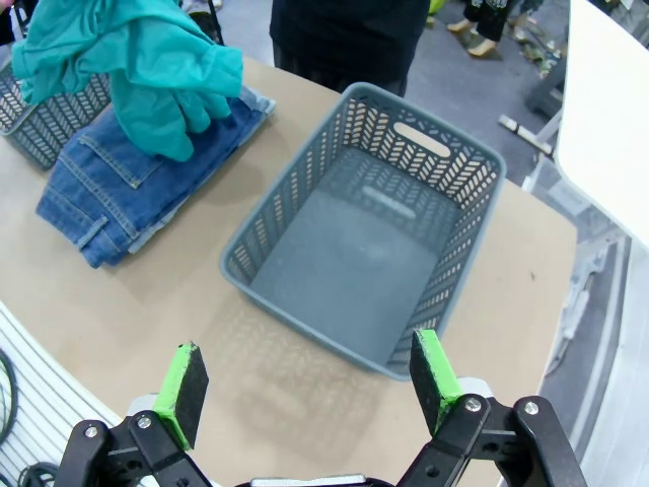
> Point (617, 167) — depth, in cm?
Approx. 63.6 centimeters
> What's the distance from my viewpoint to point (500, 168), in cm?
Approx. 41.7 centimeters
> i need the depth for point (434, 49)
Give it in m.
Approx. 1.958 meters
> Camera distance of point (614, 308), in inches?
Approx. 56.5 inches
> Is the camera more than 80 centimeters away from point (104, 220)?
No
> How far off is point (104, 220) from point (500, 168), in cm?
Approx. 49.9 centimeters
